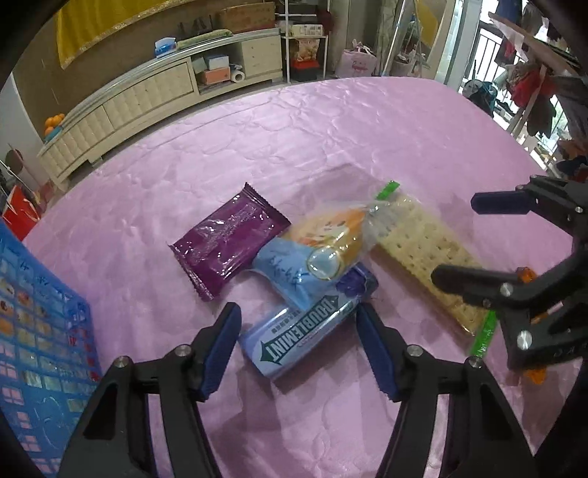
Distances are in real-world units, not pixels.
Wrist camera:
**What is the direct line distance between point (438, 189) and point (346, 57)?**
Roughly 157.4cm in a straight line.

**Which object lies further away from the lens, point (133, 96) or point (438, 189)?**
I'd go with point (133, 96).

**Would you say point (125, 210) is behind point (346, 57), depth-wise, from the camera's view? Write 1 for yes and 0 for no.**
0

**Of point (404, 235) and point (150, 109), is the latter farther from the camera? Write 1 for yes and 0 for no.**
1

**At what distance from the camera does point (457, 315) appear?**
Estimated at 11.3cm.

